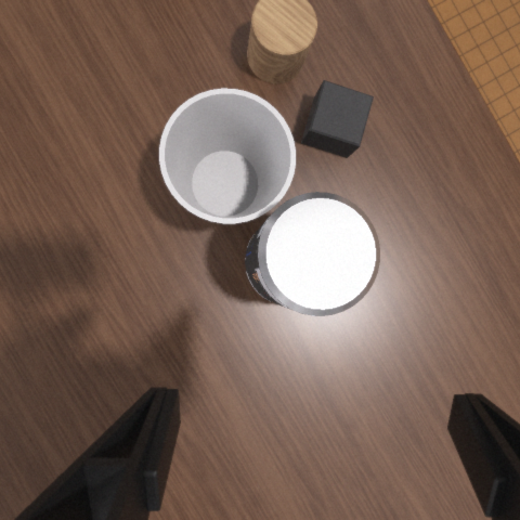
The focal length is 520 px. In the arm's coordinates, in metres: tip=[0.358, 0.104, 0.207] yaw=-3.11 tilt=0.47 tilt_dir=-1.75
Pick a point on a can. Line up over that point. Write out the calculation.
Can: pixel (314, 255)
Where the gripper would land: (243, 316)
Offset right in the picture ≈ 0.029 m
Offset up in the picture ≈ 0.041 m
Picture right, in the arm's axes = (cos(yaw), sin(yaw)) = (cos(-3.11), sin(-3.11)) = (-1.000, -0.032)
Picture up, in the arm's axes = (-sin(yaw), cos(yaw)) = (0.032, -1.000)
Move = offset right · picture right + offset up · picture up = 0.029 · (-1.000, -0.032) + 0.041 · (0.032, -1.000) = (-0.028, -0.042) m
Goal = tip + move = (0.358, 0.104) + (-0.028, -0.042) = (0.330, 0.062) m
Length of the move = √((-0.028)² + (-0.042)²) = 0.050 m
Lined up already (within 0.02 m)? 0.050 ≥ 0.02, so no
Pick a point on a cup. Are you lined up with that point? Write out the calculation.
Cup: pixel (228, 156)
Where the gripper would land: (243, 316)
Offset right in the picture ≈ -0.014 m
Offset up in the picture ≈ 0.119 m
Picture right, in the arm's axes = (cos(yaw), sin(yaw)) = (cos(-3.11), sin(-3.11)) = (-1.000, -0.032)
Picture up, in the arm's axes = (-sin(yaw), cos(yaw)) = (0.032, -1.000)
Move = offset right · picture right + offset up · picture up = -0.014 · (-1.000, -0.032) + 0.119 · (0.032, -1.000) = (0.018, -0.119) m
Goal = tip + move = (0.358, 0.104) + (0.018, -0.119) = (0.376, -0.015) m
Length of the move = √(0.018² + (-0.119)²) = 0.120 m
Lined up (within 0.02 m)? 0.120 ≥ 0.02, so no
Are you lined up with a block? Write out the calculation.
Block: pixel (337, 119)
Where the gripper would land: (243, 316)
Offset right in the picture ≈ 0.060 m
Offset up in the picture ≈ 0.140 m
Picture right, in the arm's axes = (cos(yaw), sin(yaw)) = (cos(-3.11), sin(-3.11)) = (-1.000, -0.032)
Picture up, in the arm's axes = (-sin(yaw), cos(yaw)) = (0.032, -1.000)
Move = offset right · picture right + offset up · picture up = 0.060 · (-1.000, -0.032) + 0.140 · (0.032, -1.000) = (-0.056, -0.142) m
Goal = tip + move = (0.358, 0.104) + (-0.056, -0.142) = (0.302, -0.038) m
Length of the move = √((-0.056)² + (-0.142)²) = 0.153 m
Lined up (within 0.02 m)? 0.153 ≥ 0.02, so no
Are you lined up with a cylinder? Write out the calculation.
Cylinder: pixel (281, 38)
Where the gripper would land: (243, 316)
Offset right in the picture ≈ 0.018 m
Offset up in the picture ≈ 0.187 m
Picture right, in the arm's axes = (cos(yaw), sin(yaw)) = (cos(-3.11), sin(-3.11)) = (-1.000, -0.032)
Picture up, in the arm's axes = (-sin(yaw), cos(yaw)) = (0.032, -1.000)
Move = offset right · picture right + offset up · picture up = 0.018 · (-1.000, -0.032) + 0.187 · (0.032, -1.000) = (-0.012, -0.188) m
Goal = tip + move = (0.358, 0.104) + (-0.012, -0.188) = (0.346, -0.084) m
Length of the move = √((-0.012)² + (-0.188)²) = 0.188 m
Lined up (within 0.02 m)? 0.188 ≥ 0.02, so no
